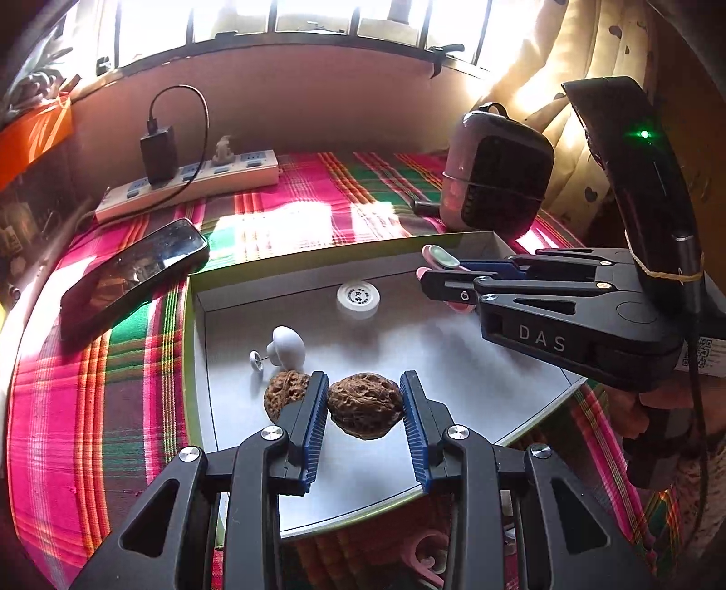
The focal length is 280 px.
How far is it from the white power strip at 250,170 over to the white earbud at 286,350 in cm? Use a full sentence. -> The Euclidean distance from the white power strip at 250,170 to the white earbud at 286,350 measures 24.9 centimeters.
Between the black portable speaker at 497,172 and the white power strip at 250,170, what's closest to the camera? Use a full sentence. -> In this photo, of the black portable speaker at 497,172 and the white power strip at 250,170, the one closer to the camera is the black portable speaker.
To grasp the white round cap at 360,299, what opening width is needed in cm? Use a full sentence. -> A gripper closing on the white round cap at 360,299 needs an opening of about 2.6 centimeters.
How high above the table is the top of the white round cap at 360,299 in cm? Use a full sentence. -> The top of the white round cap at 360,299 is 2.1 centimeters above the table.
